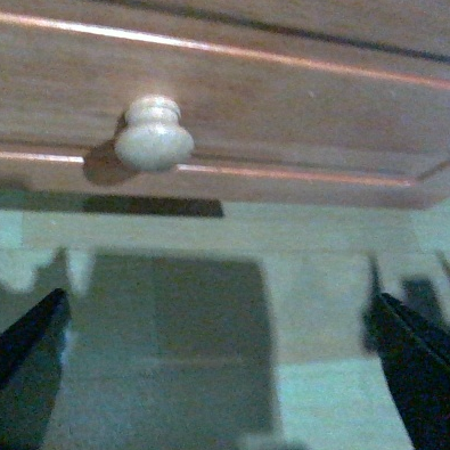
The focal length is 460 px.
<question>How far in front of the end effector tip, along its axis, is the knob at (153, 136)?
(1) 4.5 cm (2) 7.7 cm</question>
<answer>(1)</answer>
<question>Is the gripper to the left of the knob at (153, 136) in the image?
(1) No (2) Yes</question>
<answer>(1)</answer>
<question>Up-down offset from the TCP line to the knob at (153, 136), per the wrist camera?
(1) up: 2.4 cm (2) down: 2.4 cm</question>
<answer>(1)</answer>
